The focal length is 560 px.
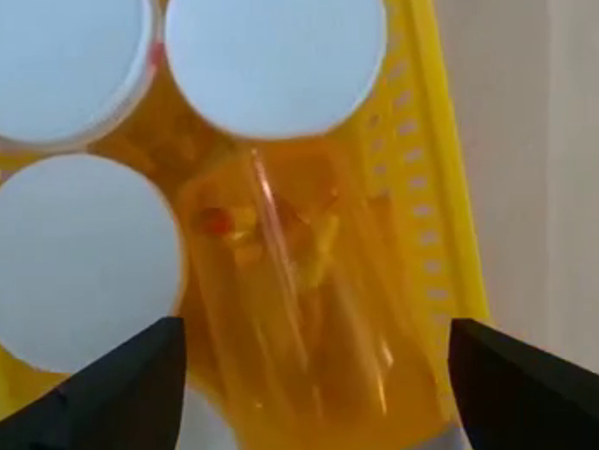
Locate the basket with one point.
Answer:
[435, 157]

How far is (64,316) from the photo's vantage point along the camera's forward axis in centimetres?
10.8

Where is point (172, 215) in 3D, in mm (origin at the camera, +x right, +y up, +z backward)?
(-26, 2, -112)

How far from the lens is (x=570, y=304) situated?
7.18 inches

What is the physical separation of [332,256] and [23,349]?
6.5 centimetres

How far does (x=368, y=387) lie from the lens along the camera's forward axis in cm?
11.2

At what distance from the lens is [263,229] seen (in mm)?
113

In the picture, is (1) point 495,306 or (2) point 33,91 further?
(1) point 495,306

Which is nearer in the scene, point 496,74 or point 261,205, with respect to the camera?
point 261,205

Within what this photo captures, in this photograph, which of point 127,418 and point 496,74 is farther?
point 496,74

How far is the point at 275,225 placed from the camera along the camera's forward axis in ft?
0.37

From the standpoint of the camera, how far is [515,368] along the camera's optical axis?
0.08 m

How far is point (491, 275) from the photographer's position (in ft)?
0.60

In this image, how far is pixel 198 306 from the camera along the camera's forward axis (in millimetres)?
113

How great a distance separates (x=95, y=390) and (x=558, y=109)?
0.17 m

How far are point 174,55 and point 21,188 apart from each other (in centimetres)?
4.1

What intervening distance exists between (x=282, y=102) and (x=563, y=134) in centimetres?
11.4

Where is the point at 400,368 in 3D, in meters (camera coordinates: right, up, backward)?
(0.021, -0.029, -0.114)
